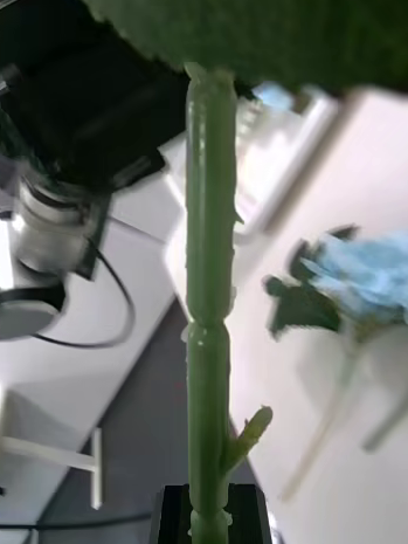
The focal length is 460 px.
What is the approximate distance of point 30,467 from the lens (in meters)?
2.93

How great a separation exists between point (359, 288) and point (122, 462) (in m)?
2.52

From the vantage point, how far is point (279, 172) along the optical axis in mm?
675

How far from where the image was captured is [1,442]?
269.3 centimetres

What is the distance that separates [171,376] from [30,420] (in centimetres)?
108.7

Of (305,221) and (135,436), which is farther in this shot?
(135,436)

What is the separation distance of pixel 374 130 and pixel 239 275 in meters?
0.29

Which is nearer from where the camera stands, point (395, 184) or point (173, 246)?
point (395, 184)

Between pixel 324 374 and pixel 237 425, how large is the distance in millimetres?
156

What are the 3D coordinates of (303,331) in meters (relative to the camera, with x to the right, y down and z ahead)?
(0.119, 0.071, 0.552)

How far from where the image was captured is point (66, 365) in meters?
2.83

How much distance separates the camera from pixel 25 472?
9.620 ft

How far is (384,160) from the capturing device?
0.54 m

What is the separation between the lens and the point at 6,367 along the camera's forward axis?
2.72 metres

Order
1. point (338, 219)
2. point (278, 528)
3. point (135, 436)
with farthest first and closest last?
1. point (135, 436)
2. point (338, 219)
3. point (278, 528)

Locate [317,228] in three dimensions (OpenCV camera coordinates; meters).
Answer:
(0.150, -0.057, 0.609)

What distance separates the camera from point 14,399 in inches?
110.72
